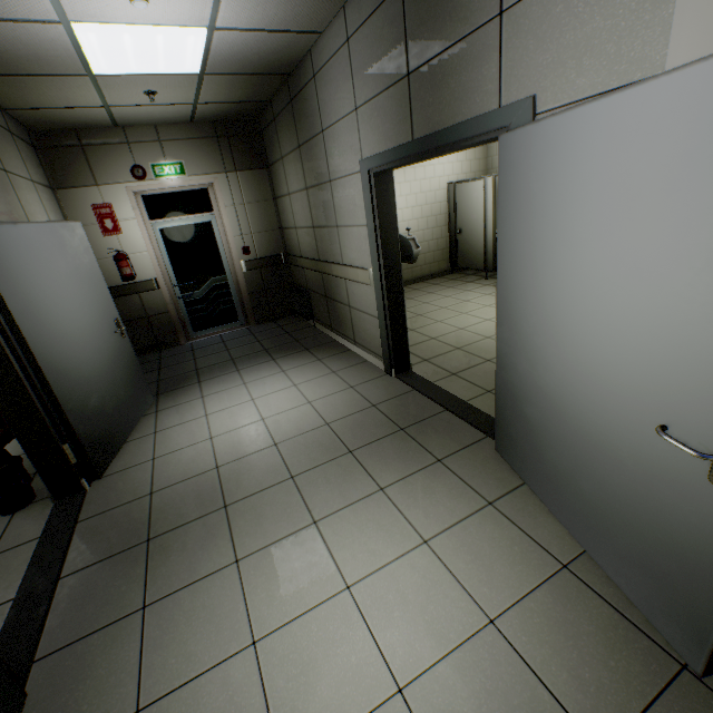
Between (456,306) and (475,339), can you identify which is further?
(456,306)

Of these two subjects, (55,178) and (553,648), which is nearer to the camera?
(553,648)

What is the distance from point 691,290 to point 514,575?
1518mm

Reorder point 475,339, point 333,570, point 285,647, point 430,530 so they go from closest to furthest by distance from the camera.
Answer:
point 285,647 < point 333,570 < point 430,530 < point 475,339

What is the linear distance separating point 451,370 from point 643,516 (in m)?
2.57

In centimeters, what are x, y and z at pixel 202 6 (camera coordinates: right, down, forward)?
(-112, -253, 258)

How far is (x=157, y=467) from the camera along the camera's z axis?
3.08 m

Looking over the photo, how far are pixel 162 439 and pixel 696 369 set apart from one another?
388cm

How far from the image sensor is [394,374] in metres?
3.98

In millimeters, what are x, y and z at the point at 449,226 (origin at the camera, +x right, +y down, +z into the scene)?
(2080, -2903, 7973)

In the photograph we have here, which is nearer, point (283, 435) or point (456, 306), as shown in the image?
point (283, 435)

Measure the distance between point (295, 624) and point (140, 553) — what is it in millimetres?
1197

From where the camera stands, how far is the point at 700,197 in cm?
102

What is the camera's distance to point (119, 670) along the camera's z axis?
1.67 m

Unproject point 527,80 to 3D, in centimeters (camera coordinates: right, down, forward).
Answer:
(85, -136, 176)

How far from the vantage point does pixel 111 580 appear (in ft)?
6.93

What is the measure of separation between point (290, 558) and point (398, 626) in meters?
0.72

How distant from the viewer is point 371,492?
2.46 meters

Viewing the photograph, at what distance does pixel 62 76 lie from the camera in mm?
3314

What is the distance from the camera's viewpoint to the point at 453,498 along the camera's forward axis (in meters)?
2.32

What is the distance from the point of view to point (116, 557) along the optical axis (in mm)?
2266

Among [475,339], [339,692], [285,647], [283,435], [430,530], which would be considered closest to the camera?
[339,692]

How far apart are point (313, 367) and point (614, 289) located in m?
3.59
